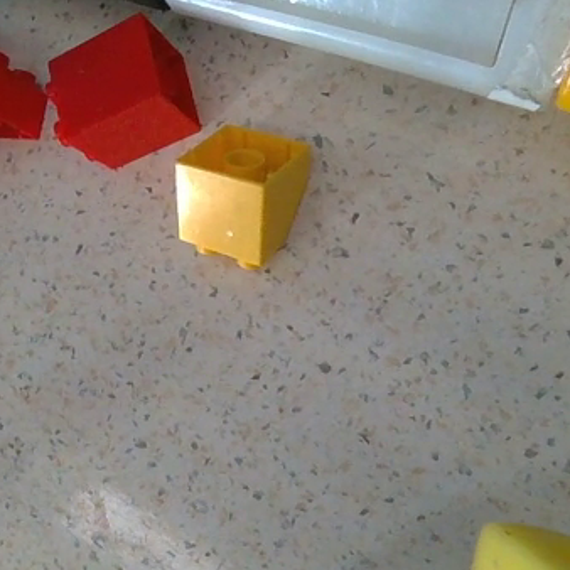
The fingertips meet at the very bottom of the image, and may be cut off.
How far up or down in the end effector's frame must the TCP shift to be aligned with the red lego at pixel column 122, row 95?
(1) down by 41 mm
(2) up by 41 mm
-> 2
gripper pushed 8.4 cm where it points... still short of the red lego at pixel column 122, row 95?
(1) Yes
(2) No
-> 1
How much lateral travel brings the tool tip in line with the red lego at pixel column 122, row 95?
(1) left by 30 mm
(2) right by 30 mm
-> 1
